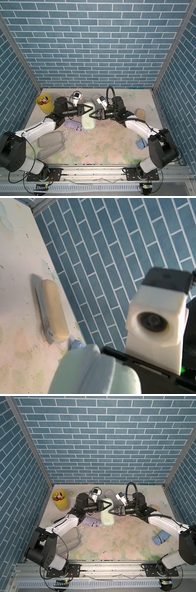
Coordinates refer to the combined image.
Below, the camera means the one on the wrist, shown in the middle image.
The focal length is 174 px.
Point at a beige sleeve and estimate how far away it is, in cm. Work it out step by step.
Position in the image: (53, 309)
Opposite edges: (44, 280), (59, 343)
Apparent span = √((59 − 44)² + (343 − 280)²) = 65 px
Physical span ≈ 16.8 cm
Distance from the camera = focal length × physical span / apparent span = 174 × 16.8 / 65 = 45.0 cm
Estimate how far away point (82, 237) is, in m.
0.678
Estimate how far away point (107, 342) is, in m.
0.747
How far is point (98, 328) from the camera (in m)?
0.744
